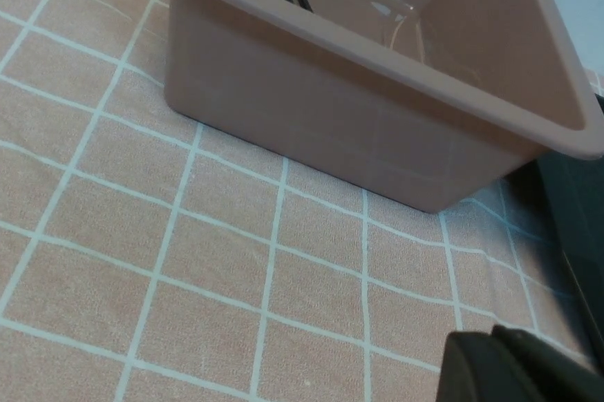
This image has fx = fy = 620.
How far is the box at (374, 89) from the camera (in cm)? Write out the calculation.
Physical size ≈ 20.9 cm
Opposite edges: (164, 89), (590, 89)
Apparent size = 590 - 164 = 426 px
Distance from the camera = focal length × physical size / apparent size = 620 × 20.9 / 426 = 30.4 cm
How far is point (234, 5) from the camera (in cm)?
23.6
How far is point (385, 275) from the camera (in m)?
0.297
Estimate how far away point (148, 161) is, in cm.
28.3
